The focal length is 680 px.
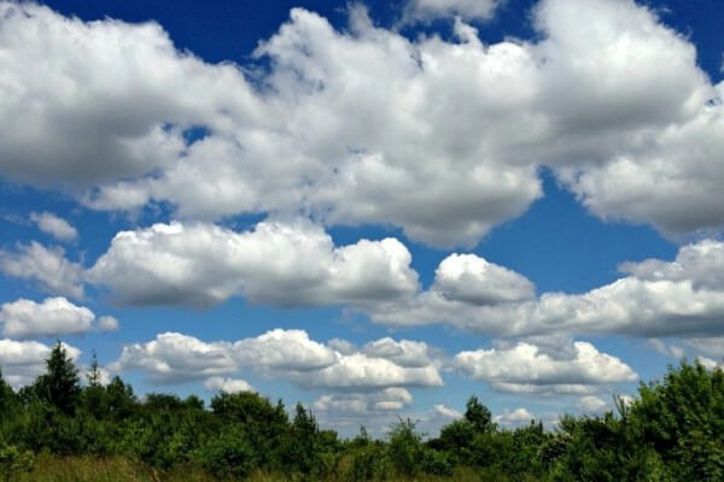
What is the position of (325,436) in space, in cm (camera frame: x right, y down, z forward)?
(-183, 977, 3369)

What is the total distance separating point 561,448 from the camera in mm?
11883

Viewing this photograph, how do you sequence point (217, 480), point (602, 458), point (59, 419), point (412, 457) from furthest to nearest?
1. point (59, 419)
2. point (412, 457)
3. point (217, 480)
4. point (602, 458)

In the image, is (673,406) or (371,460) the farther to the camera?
(371,460)

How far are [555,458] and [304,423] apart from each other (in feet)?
61.9

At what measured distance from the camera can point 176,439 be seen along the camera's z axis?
68.3 ft

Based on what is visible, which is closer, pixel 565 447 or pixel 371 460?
pixel 565 447

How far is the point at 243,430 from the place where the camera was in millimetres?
23406

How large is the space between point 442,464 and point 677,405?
14097mm

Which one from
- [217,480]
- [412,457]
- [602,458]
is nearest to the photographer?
[602,458]

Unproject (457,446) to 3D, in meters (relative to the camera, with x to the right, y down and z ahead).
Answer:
(4.71, 10.10, 33.19)

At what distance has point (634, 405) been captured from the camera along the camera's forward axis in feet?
36.8

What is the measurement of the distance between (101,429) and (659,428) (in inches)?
881

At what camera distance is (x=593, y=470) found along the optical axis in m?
10.4

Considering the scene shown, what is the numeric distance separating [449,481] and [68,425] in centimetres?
1525

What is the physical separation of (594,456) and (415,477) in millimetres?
11936

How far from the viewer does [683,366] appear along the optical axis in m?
11.2

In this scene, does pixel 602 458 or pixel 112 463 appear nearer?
pixel 602 458

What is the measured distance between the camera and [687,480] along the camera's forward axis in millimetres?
10164

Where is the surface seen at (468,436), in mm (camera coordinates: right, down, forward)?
(5399, 9913, 34188)

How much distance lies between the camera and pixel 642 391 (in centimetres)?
1136

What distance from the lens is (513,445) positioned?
97.8 feet

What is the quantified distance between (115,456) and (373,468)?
9.57m
